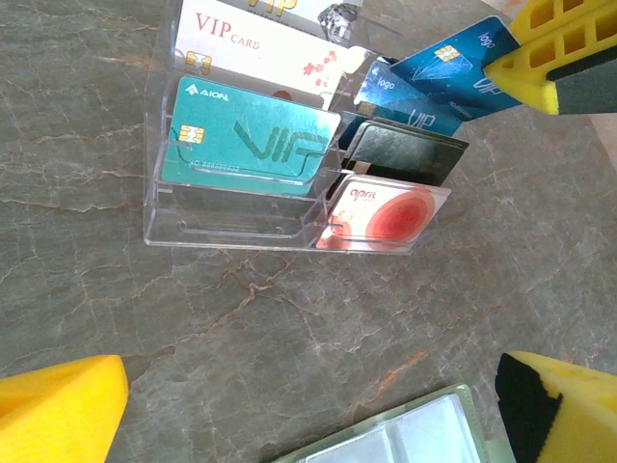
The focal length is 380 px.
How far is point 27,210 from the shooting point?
18.0 centimetres

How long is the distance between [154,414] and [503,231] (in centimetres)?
34.9

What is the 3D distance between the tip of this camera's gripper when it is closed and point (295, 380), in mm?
131

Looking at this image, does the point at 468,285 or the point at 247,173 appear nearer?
the point at 247,173

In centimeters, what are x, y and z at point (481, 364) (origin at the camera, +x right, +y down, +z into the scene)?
(13.9, 10.3, 29.4)

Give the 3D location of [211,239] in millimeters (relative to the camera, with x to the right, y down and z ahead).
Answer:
(-53, 4, 220)

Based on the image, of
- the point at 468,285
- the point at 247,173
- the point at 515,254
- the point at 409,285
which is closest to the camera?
the point at 247,173

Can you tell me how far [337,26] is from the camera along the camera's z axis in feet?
0.655

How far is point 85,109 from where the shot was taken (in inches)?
8.34

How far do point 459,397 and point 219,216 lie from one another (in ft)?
0.687

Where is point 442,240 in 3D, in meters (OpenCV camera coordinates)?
(0.119, 0.007, 0.325)

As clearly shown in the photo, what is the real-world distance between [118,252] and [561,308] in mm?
408

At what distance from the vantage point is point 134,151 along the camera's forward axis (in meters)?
0.217

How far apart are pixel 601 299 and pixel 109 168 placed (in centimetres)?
51.0

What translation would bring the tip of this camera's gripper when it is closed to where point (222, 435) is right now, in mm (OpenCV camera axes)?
(-41, 65, 92)

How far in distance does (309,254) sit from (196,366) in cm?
9.9

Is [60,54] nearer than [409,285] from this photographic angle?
Yes

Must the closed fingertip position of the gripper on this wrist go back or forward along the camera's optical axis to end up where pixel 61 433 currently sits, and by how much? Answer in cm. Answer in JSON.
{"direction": "back", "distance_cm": 2.1}

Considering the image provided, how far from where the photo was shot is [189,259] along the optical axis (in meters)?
0.210

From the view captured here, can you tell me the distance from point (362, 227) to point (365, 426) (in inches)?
4.83

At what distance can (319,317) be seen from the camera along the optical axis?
0.779 ft

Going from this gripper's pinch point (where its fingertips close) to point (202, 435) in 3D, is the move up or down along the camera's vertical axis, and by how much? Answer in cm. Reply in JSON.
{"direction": "down", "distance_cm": 6.3}

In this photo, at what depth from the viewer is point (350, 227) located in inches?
9.87

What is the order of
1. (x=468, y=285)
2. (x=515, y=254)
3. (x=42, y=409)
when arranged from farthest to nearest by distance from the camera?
1. (x=515, y=254)
2. (x=468, y=285)
3. (x=42, y=409)

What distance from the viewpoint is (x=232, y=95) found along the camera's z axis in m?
0.178

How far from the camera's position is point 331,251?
26.1cm

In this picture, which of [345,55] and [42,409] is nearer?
[42,409]
